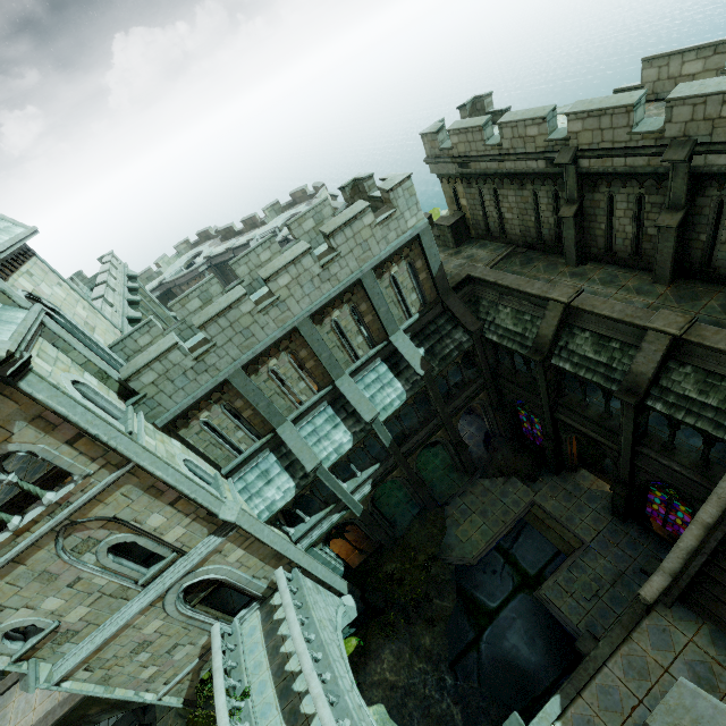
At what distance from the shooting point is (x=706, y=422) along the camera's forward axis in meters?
10.9

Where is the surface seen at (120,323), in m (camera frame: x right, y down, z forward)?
(-11.88, -1.92, 17.81)

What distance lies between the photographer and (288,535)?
1731 centimetres

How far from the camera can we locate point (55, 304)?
12.8 m

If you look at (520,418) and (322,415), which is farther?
(520,418)

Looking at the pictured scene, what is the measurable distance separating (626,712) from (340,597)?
39.9ft

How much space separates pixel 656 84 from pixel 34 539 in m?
24.3

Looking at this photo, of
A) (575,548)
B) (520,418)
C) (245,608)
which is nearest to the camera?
(245,608)

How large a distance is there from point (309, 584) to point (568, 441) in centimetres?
1406

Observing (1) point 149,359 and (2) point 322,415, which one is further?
(2) point 322,415

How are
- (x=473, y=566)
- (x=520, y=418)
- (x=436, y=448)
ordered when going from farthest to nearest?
(x=436, y=448) → (x=520, y=418) → (x=473, y=566)

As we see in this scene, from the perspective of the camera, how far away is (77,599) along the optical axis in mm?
11438

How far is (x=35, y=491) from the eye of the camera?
9.61m

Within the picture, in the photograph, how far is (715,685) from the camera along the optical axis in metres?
9.20

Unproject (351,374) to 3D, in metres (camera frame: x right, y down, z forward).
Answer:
(-0.54, 0.54, 16.41)

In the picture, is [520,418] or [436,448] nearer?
[520,418]

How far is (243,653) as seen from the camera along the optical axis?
14016 millimetres

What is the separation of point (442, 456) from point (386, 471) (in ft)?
21.9

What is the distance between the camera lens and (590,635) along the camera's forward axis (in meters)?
10.9

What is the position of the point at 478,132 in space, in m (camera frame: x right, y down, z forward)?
(4.99, -10.01, 15.73)

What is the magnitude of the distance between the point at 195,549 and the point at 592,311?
648 inches

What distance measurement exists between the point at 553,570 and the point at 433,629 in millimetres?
6479

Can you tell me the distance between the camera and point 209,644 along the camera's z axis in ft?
49.3
